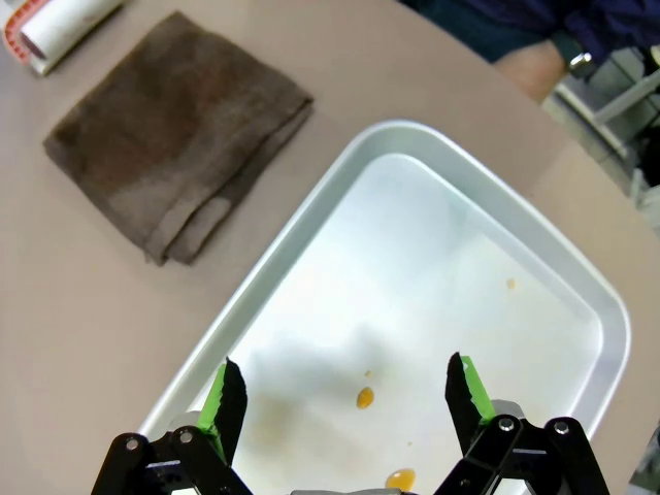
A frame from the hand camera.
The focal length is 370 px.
the shiny metal tray at pixel (299, 222) depth from viewpoint - 23.2 cm
the spot at pixel (522, 129) or the spot at pixel (199, 138) nearer camera - the spot at pixel (199, 138)
the spot at pixel (294, 344) distance from the shiny metal tray at pixel (299, 222) - 7.9 cm
nearer of the spot at pixel (91, 191) and the spot at pixel (479, 235) - the spot at pixel (91, 191)
the spot at pixel (294, 344) depth from viewpoint - 24.1 cm
dist the spot at pixel (522, 129) to the spot at pixel (91, 191) - 35.9 cm
distance from camera to the spot at pixel (225, 45) - 26.2 cm
